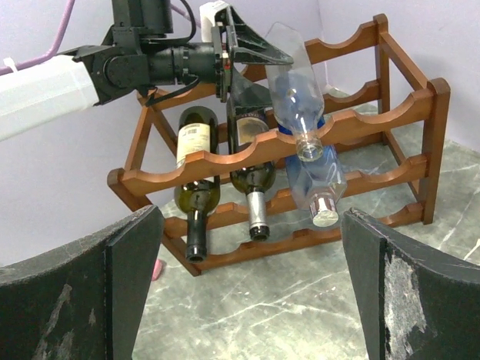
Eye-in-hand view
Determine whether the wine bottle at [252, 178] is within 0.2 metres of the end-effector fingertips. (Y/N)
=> N
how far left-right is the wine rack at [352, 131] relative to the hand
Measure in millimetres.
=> right by 113 millimetres
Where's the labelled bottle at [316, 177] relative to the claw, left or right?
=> right
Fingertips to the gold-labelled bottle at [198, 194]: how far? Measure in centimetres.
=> approximately 38.2 centimetres
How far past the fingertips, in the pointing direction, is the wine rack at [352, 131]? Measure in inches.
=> approximately 8.8 inches
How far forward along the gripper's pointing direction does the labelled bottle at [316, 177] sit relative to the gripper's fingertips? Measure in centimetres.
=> approximately 19.0 centimetres
